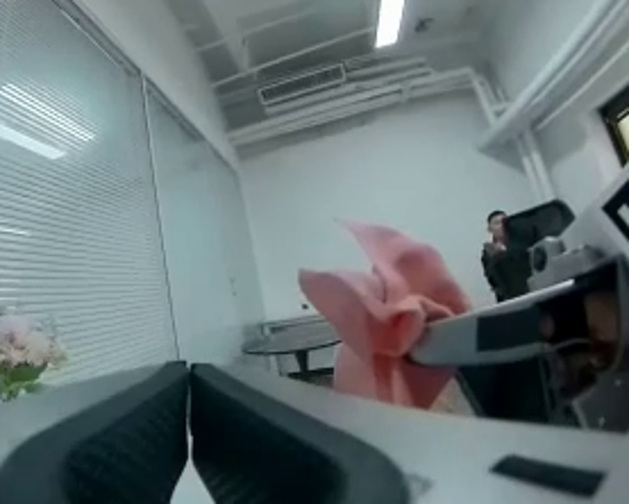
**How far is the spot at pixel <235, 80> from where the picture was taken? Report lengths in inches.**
The depth is 127.9 inches.

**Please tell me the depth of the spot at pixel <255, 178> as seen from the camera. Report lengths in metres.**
Depth: 3.650 metres.

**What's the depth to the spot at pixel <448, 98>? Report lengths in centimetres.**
Looks like 366.1 centimetres.

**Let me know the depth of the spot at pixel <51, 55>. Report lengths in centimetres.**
Roughly 81.9 centimetres from the viewpoint.

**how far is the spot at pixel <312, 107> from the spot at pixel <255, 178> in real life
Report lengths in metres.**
0.961 metres

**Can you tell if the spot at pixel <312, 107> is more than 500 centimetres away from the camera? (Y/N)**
N.

